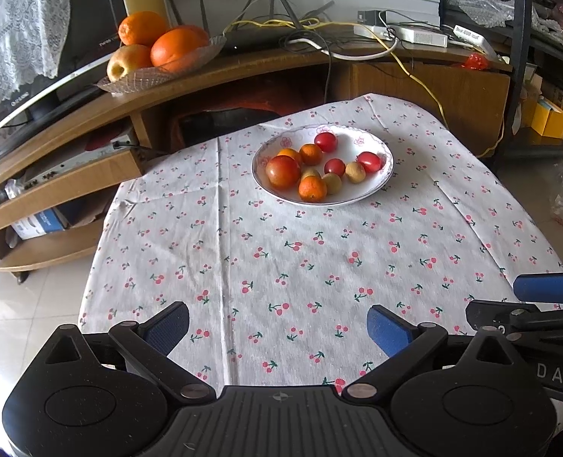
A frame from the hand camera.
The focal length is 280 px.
Which is farther out, the curved wooden TV stand at (220, 68) or point (108, 274)? Format: JSON
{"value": "curved wooden TV stand at (220, 68)"}
Give me the depth of point (310, 212). Answer in cm. Format: JSON
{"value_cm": 34.0}
What's the distance from my viewpoint to point (412, 321)? Answer in cm. Format: JSON
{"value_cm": 22.9}
Distance of point (387, 155) from the lens? Answer in cm. Format: JSON
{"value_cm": 34.6}
Report the point-to-point distance between the curved wooden TV stand at (220, 68) and point (136, 77). Answer in cm. Format: JSON
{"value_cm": 13.8}
Work out how far point (412, 321) is from point (123, 80). Answer in cm. Format: JSON
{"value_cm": 48.5}
For the log: distance between point (310, 212) and point (108, 274)? Answer in cm. Format: JSON
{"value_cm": 26.7}
